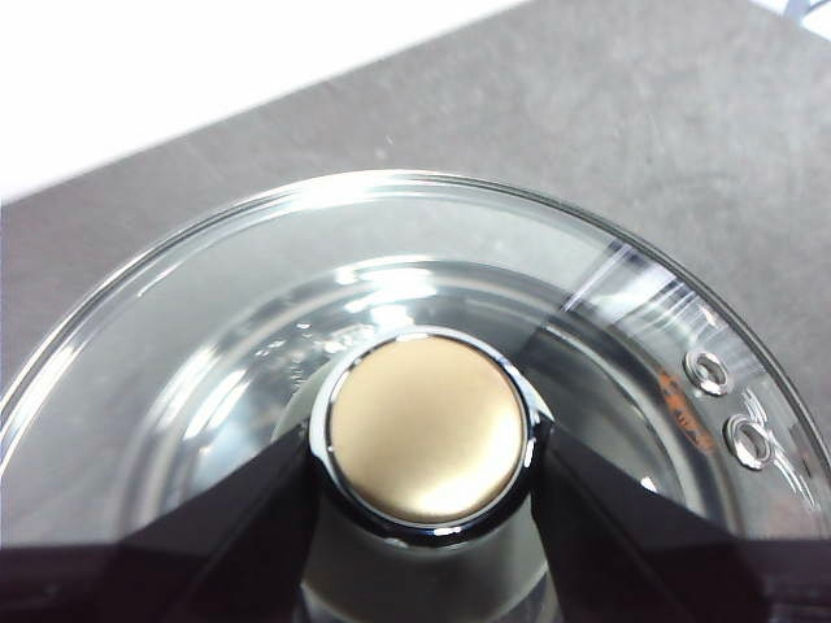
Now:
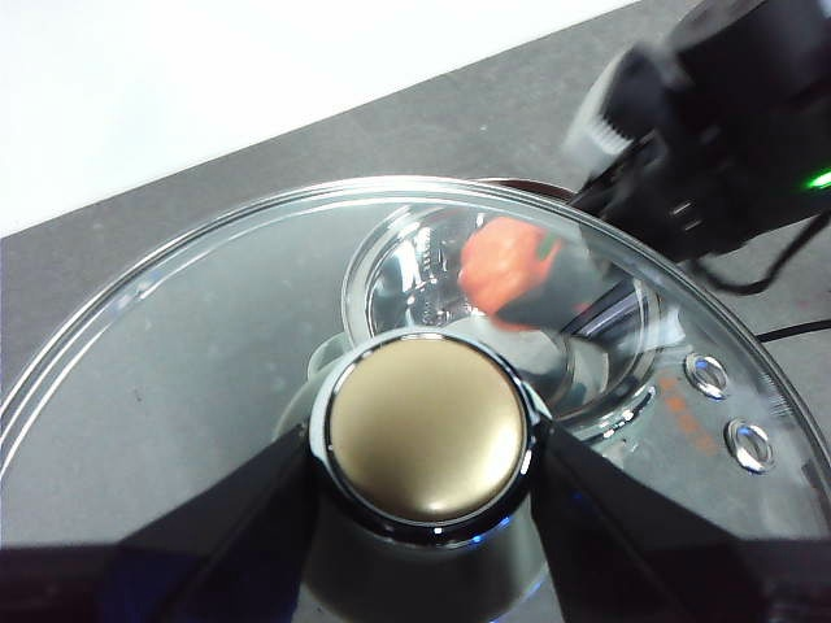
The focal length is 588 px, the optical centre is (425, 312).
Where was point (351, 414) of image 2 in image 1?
moved
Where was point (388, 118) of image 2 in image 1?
[245, 144]
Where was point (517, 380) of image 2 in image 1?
moved
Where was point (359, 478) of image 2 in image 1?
moved
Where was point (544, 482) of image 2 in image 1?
on the gripper
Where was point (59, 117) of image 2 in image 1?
out of view
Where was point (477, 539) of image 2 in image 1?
moved
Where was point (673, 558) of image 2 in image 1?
on the gripper
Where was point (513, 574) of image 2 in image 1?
moved
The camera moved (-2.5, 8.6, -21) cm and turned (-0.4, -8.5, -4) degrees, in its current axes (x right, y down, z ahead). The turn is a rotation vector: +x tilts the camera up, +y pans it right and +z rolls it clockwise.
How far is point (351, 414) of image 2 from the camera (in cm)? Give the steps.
Match in image 1: it moved, so can't triangulate
Estimated depth ≈ 10.7 cm
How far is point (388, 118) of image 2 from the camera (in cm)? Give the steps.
Match in image 1: (245, 144)
Lens distortion: small
Without the rotation = (245, 144) rotated by (0.4, 8.5, 4) degrees = (348, 136)
Disparity in x = 348 - 388 = -40 px
Pixels from centre = 348 - 425 = -77 px
Depth = (focal length × move right - pixels from centre × move ahead) / disparity = (588 × (-2.5) - (-77) × (-21)) / (-40) = (-1470 - 1617) / (-40) = -3087 / (-40) = 77.2 cm
